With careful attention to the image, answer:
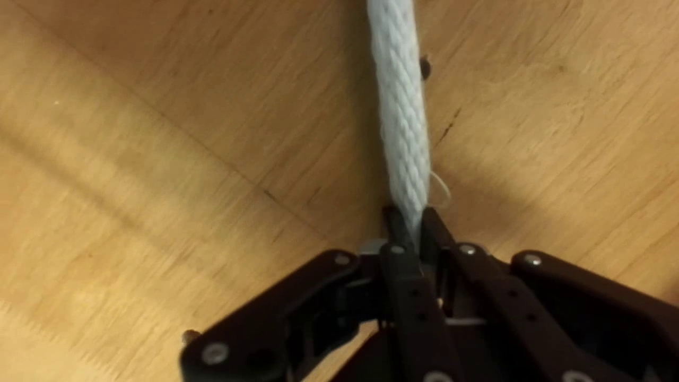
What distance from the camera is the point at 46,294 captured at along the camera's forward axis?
0.178 m

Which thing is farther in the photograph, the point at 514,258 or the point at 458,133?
the point at 458,133

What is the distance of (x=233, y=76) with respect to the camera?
15.5 centimetres

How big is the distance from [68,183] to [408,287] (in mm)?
151

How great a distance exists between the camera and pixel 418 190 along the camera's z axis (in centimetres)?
15.6

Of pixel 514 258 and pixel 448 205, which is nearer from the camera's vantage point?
pixel 514 258

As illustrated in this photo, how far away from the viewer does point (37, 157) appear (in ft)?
0.532

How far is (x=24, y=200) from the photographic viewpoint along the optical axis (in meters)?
0.167

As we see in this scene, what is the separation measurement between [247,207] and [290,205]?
19 mm

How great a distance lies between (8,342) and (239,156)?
0.474 ft

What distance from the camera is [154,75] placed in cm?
15.5

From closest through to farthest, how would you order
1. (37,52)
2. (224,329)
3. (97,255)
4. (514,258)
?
(224,329)
(514,258)
(37,52)
(97,255)

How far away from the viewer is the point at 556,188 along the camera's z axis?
0.169 metres

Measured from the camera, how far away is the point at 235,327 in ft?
0.299

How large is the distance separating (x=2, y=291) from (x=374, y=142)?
0.181m

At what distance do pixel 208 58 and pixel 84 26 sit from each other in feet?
0.156

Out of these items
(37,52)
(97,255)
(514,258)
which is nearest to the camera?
(514,258)

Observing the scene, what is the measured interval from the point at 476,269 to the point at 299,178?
8.2 centimetres

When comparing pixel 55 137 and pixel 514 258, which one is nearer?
pixel 514 258

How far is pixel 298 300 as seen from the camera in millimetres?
101

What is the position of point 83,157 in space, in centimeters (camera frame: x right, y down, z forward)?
(-10.8, -1.5, 16.2)

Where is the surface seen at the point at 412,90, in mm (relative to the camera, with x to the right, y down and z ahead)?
(27, -39, 147)

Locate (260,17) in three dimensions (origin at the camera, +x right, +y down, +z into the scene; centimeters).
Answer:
(-3.1, -6.8, 15.0)
